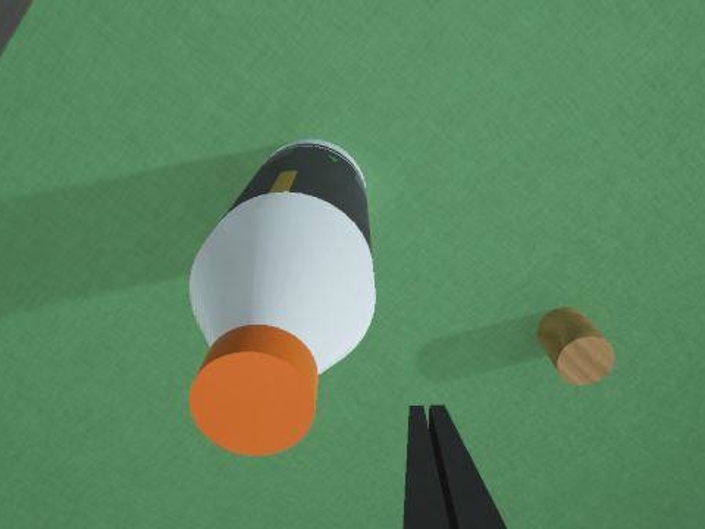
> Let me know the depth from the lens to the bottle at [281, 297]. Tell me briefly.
Depth: 6 inches.
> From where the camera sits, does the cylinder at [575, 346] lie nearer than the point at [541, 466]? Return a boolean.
true
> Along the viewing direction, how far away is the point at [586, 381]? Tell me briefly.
That's 12 inches.
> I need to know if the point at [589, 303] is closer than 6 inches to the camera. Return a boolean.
false
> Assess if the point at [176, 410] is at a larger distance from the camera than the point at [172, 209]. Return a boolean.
true
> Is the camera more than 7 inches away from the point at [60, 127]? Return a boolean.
true
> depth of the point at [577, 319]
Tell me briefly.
About 13 inches.
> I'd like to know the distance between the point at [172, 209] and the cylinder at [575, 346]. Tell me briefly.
Roughly 10 inches.
